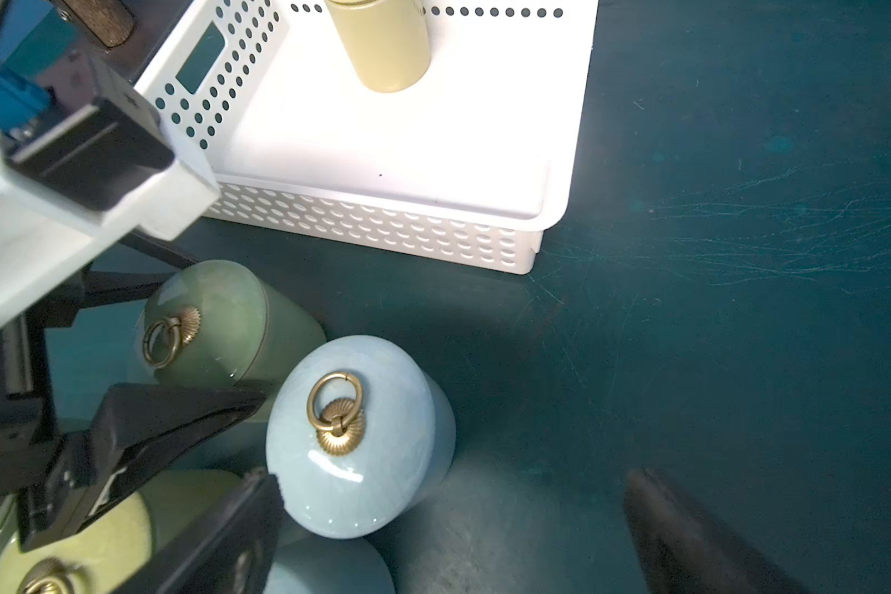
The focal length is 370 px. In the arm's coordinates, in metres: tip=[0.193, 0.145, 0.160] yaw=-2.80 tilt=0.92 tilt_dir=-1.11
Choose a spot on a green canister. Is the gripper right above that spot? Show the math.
Green canister: pixel (221, 332)
Where the gripper would land: (485, 488)
Error right in the image ≈ -0.133 m
Error up in the image ≈ 0.070 m
Image right, in the arm's axes = (cos(yaw), sin(yaw)) = (cos(-2.80), sin(-2.80)) = (-0.942, -0.335)
Image up, in the arm's axes = (-sin(yaw), cos(yaw)) = (0.335, -0.942)
Move = error right * image right + error up * image up = -0.133 * (-0.942, -0.335) + 0.070 * (0.335, -0.942) = (0.149, -0.021) m
Target = tip + move = (0.193, 0.145) + (0.149, -0.021) = (0.342, 0.124) m
Distance to move = sqrt(0.149^2 + (-0.021)^2) = 0.150 m
Lined up (within 0.02 m)? 0.150 >= 0.02, so no
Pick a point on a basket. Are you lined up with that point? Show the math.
Basket: pixel (432, 170)
Where the gripper would land: (485, 488)
Error right in the image ≈ -0.037 m
Error up in the image ≈ 0.233 m
Image right, in the arm's axes = (cos(yaw), sin(yaw)) = (cos(-2.80), sin(-2.80)) = (-0.942, -0.335)
Image up, in the arm's axes = (-sin(yaw), cos(yaw)) = (0.335, -0.942)
Move = error right * image right + error up * image up = -0.037 * (-0.942, -0.335) + 0.233 * (0.335, -0.942) = (0.113, -0.207) m
Target = tip + move = (0.193, 0.145) + (0.113, -0.207) = (0.306, -0.062) m
Distance to move = sqrt(0.113^2 + (-0.207)^2) = 0.236 m
Lined up (within 0.02 m)? 0.236 >= 0.02, so no
